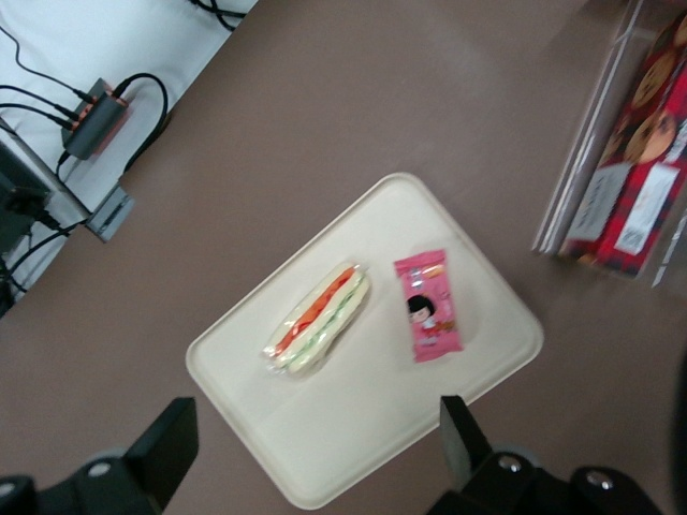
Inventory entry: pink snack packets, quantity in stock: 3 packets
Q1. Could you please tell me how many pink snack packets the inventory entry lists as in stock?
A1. 3 packets

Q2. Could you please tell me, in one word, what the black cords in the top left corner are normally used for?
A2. Connecting

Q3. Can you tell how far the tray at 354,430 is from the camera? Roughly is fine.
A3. 0.51 m

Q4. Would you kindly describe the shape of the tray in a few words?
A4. Rectangular with rounded corners

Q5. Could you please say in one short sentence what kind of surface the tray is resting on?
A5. It is resting on a plain brownish-grey surface.

